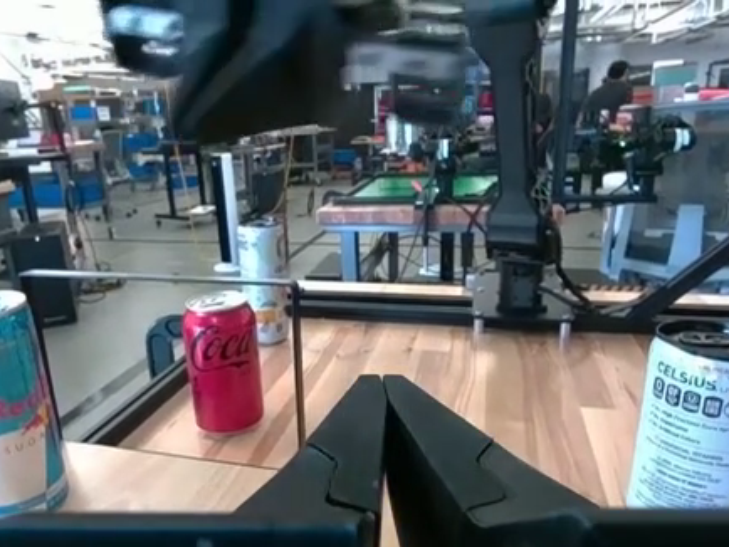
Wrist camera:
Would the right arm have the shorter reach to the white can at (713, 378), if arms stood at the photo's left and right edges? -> yes
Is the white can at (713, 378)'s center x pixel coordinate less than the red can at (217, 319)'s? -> no
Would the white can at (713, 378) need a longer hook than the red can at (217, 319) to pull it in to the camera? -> no
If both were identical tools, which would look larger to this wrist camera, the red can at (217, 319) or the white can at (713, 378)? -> the white can
